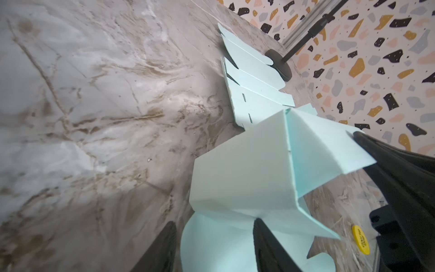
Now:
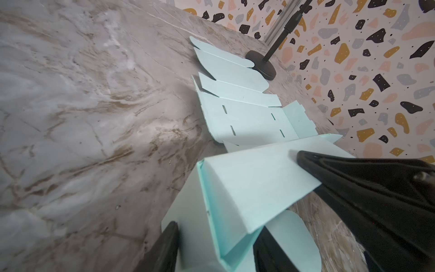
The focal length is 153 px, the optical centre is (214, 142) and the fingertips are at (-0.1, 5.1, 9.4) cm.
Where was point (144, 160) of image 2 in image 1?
[172, 125]
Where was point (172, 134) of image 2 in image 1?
[198, 108]
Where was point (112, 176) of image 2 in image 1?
[145, 132]
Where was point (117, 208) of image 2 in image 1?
[148, 161]
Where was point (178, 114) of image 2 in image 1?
[203, 91]
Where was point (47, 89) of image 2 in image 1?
[92, 41]
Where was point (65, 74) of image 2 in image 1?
[108, 32]
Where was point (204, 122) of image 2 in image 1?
[227, 104]
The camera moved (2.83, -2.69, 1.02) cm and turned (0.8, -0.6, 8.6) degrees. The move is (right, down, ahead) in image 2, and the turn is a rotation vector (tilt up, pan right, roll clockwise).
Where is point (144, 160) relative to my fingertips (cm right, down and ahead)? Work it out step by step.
Match in image 1: (172, 125)
Lens distortion: small
Corrected for the turn = (172, 125) rotated by (-0.8, 0.6, -8.6) degrees = (172, 134)
Disparity in x = 172 - 144 = 28 px
Pixels from centre = 172 - 214 = -42 px
Depth = (focal length * move right - pixels from centre * move ahead) / disparity = (153 * 2.83 - (-42) * 1.02) / 28 = (432.99 - (-42.84)) / 28 = 475.83 / 28 = 17.0 cm
Right of the camera: about -7.8 cm
Down from the camera: about 1.8 cm
From the fingertips = (right, down, depth) - fingertips = (-7.8, 1.8, 17.0) - (-0.1, 5.1, 9.4) = (-7.7, -3.3, 7.6) cm
Would closing now pinch that exact spot? no
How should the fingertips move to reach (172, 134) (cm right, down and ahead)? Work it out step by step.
Match in image 1: (198, 108)
Lens distortion: small
Corrected for the turn = (198, 108) rotated by (-0.8, 0.6, -8.6) degrees = (195, 113)
Disparity in x = 195 - 172 = 23 px
Pixels from centre = 195 - 214 = -19 px
Depth = (focal length * move right - pixels from centre * move ahead) / disparity = (153 * 2.83 - (-19) * 1.02) / 23 = (432.99 - (-19.38)) / 23 = 452.37 / 23 = 19.7 cm
Right of the camera = (x - centre x) * depth / focal length = (172 - 214) * 19.7 / 153 = -5.4 cm
Down from the camera = (y - centre y) * depth / focal length = (134 - 142) * 19.7 / 153 = -1.0 cm
From the fingertips = (right, down, depth) - fingertips = (-5.4, -1.0, 19.7) - (-0.1, 5.1, 9.4) = (-5.3, -6.1, 10.3) cm
Would closing now pinch that exact spot? no
